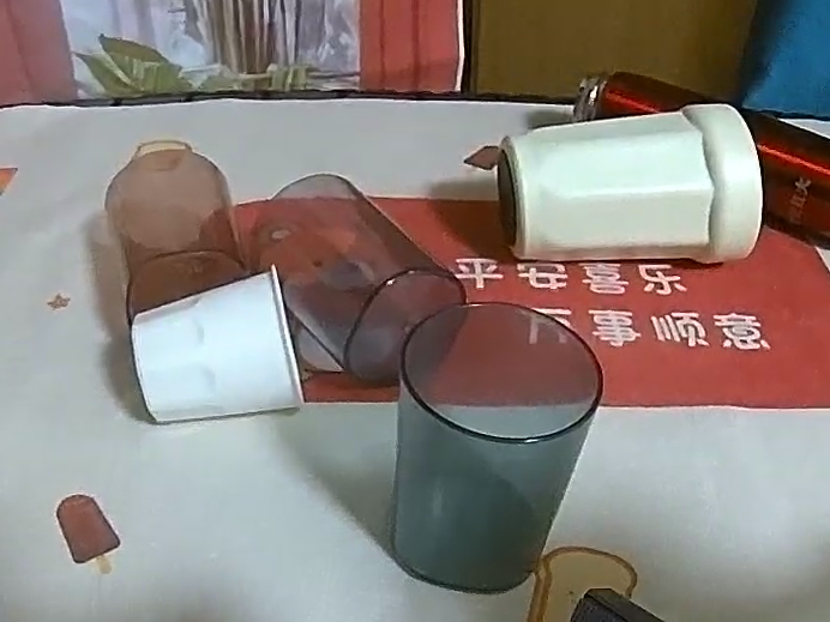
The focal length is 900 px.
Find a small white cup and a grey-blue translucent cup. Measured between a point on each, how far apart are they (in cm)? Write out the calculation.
Small white cup: pixel (212, 352), depth ≈ 37.3 cm
Grey-blue translucent cup: pixel (499, 396), depth ≈ 30.7 cm
Difference in the image plane ≈ 10.6 cm
Depth difference = 37.3 − 30.7 = 6.6 cm
Distance = √(difference in the image plane² + depth difference²) = √(10.6² + 6.6²) = 12.5 cm
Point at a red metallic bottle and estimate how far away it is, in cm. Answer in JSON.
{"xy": [812, 180], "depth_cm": 46.0}
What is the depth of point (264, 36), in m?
0.82
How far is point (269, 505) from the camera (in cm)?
37.0
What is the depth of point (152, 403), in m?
0.38
